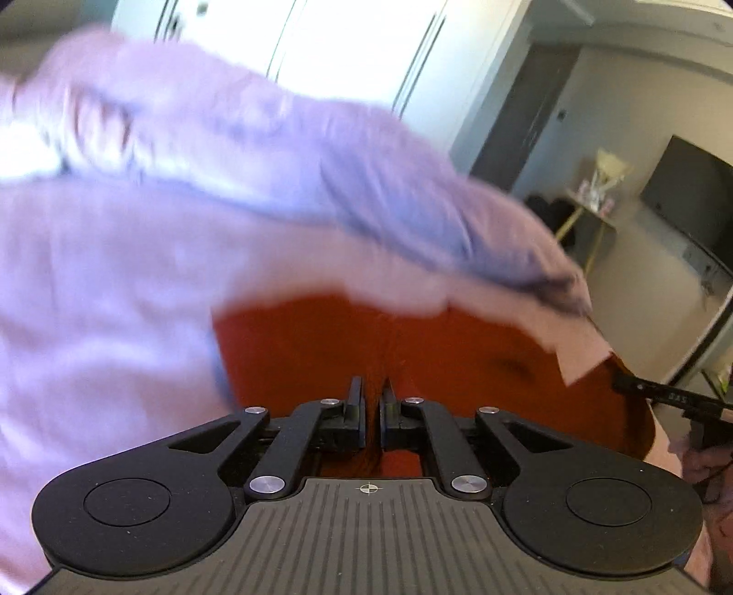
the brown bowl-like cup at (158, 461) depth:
not in this picture
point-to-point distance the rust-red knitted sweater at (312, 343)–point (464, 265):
42cm
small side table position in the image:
(591, 215)
